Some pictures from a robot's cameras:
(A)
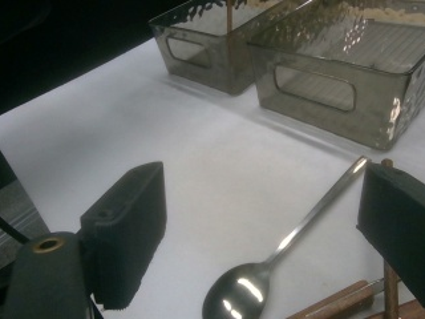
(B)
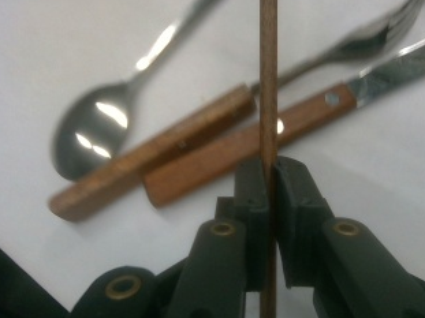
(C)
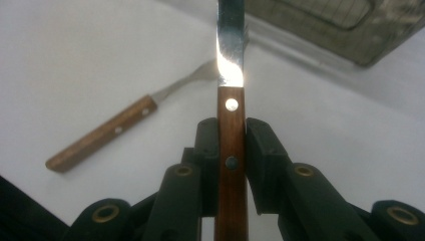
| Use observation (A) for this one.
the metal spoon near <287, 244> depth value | 20 centimeters. |
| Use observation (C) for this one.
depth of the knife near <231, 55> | 9 centimeters. |
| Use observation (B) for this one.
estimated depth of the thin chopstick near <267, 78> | 9 centimeters. |
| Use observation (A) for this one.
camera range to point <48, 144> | 38 centimeters. |
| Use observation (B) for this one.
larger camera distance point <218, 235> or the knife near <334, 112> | The knife near <334, 112>. |
